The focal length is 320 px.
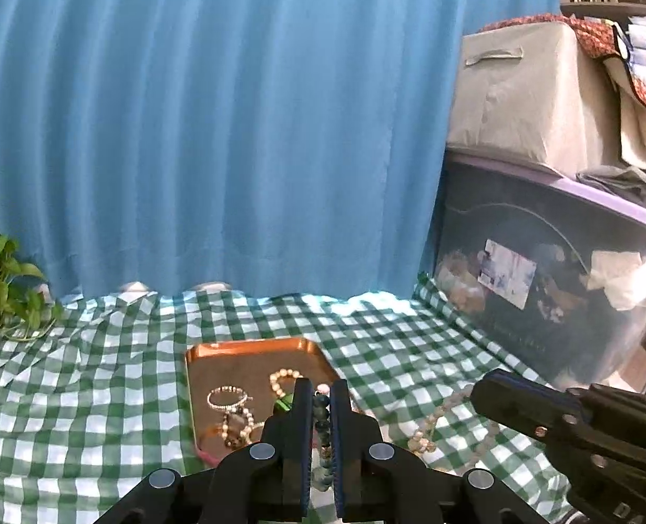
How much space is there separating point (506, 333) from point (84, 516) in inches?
32.78

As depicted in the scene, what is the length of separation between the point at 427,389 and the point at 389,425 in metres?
0.126

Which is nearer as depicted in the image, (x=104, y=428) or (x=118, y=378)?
(x=104, y=428)

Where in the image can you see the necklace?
(428, 432)

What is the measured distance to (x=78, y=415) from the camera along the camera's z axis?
335 mm

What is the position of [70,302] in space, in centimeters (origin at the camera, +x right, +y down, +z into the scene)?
(-59.3, 7.4, 58.7)

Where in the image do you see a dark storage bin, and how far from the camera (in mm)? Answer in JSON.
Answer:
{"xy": [553, 283], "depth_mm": 525}

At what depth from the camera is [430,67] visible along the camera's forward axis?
66.6 centimetres

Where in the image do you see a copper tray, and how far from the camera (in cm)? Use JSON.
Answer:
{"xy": [223, 357], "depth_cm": 55.2}

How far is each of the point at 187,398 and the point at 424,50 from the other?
2.928 feet

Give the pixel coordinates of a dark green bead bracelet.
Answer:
(321, 428)

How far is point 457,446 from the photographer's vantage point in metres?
0.407

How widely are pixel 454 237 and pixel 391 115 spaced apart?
0.364m

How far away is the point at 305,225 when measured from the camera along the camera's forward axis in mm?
715

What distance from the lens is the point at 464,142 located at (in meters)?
0.652

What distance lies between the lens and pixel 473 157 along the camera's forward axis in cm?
69.5

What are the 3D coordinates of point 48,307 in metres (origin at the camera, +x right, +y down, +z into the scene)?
(-0.606, 0.077, 0.518)

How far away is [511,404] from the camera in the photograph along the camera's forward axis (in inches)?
4.50

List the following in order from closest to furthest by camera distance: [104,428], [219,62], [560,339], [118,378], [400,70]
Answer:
[104,428], [118,378], [560,339], [219,62], [400,70]

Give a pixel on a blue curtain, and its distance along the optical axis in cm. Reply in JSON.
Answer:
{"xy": [212, 131], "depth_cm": 62.3}

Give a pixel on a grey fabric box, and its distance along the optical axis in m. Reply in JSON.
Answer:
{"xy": [527, 88], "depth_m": 0.467}

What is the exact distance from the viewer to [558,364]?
504 millimetres

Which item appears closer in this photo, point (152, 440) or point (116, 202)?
point (152, 440)
